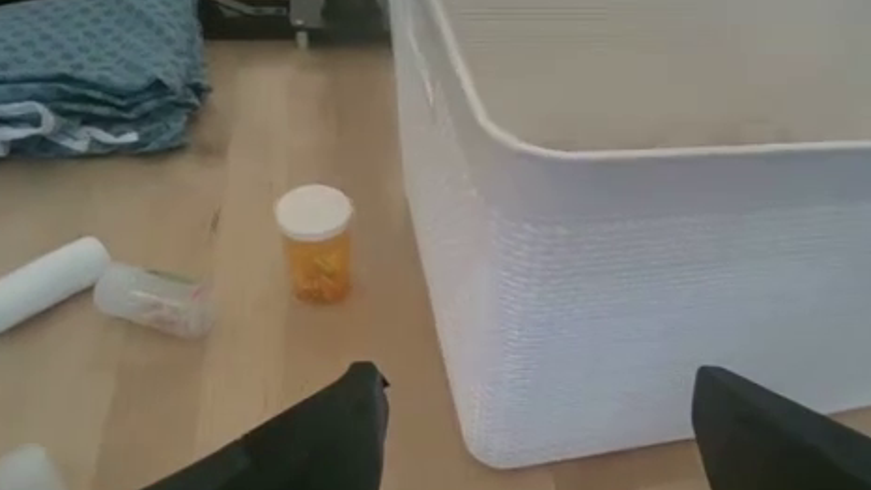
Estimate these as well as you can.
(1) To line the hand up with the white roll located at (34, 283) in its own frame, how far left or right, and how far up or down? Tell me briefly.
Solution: Go 10.9 inches to the left and 2.3 inches down.
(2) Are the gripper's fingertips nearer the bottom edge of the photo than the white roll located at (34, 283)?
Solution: Yes.
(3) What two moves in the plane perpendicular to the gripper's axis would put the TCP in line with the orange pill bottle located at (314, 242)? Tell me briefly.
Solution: Go 4.3 inches to the left and 1.4 inches down.
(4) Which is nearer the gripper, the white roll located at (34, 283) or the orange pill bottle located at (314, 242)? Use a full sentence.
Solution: Of the orange pill bottle located at (314, 242) and the white roll located at (34, 283), the one the claw is nearest to is the orange pill bottle.
